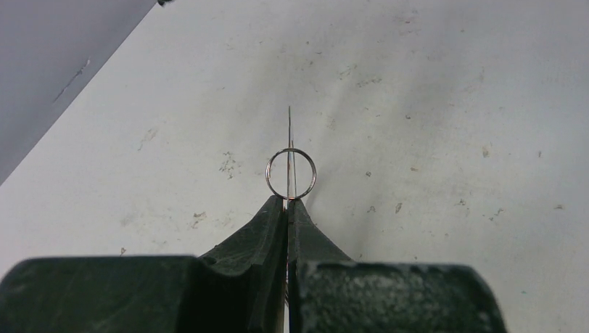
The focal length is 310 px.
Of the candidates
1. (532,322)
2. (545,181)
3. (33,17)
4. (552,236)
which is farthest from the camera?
(33,17)

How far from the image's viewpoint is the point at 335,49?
0.410 m

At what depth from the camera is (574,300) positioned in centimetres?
22.0

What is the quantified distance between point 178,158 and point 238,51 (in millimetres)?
185

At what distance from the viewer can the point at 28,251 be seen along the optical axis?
390mm

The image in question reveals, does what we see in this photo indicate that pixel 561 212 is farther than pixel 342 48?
No

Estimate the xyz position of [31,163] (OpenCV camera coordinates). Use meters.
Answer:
(-0.400, -0.004, 0.476)

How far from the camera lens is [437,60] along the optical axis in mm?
356

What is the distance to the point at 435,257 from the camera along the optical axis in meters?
0.258

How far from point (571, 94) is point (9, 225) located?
67.6 cm

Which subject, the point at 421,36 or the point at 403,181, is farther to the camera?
the point at 421,36

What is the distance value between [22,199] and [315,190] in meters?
0.423

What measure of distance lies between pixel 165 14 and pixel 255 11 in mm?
197

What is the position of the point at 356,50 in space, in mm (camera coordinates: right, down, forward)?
(79, -148, 399)

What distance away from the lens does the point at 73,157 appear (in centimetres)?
45.6

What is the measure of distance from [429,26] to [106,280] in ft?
1.441

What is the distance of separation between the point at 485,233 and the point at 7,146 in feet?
2.216

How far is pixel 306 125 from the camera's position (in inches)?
14.30

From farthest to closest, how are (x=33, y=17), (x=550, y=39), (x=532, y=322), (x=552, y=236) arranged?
(x=33, y=17) → (x=550, y=39) → (x=552, y=236) → (x=532, y=322)

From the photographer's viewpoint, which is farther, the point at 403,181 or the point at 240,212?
the point at 240,212

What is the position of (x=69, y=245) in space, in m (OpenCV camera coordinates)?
(-0.272, 0.095, 0.376)

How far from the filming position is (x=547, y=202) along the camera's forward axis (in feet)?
0.836

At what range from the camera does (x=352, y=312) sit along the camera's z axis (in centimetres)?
3.0
